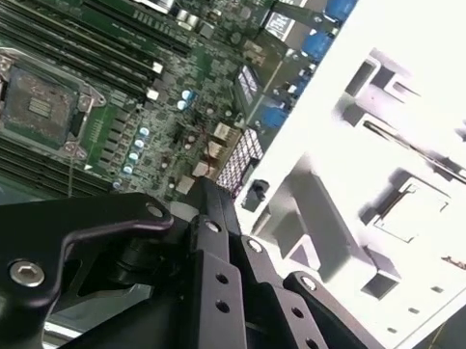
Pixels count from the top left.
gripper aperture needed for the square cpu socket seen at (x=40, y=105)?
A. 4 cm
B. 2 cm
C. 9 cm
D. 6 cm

D

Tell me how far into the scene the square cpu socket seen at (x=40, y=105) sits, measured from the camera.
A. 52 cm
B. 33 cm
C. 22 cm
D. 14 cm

B

